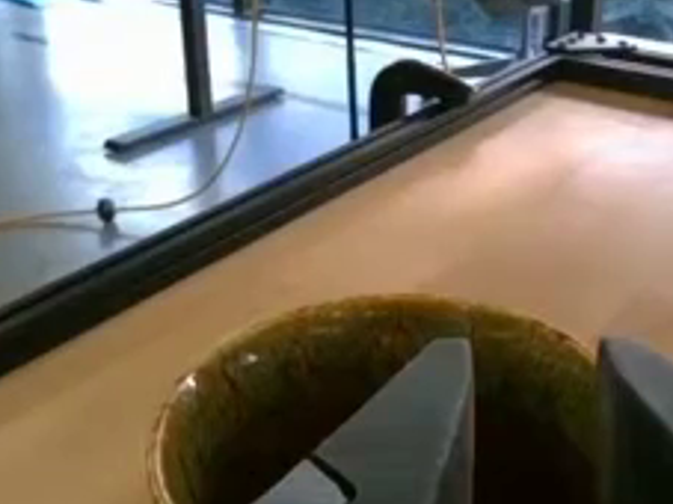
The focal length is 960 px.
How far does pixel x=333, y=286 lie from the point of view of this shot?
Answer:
475mm.
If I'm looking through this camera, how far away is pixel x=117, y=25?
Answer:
4434mm.
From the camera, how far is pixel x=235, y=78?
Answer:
3553mm.
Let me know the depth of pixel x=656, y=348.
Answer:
417mm.
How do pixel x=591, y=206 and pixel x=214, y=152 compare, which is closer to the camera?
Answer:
Pixel x=591, y=206.
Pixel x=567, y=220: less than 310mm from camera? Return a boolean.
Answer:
False
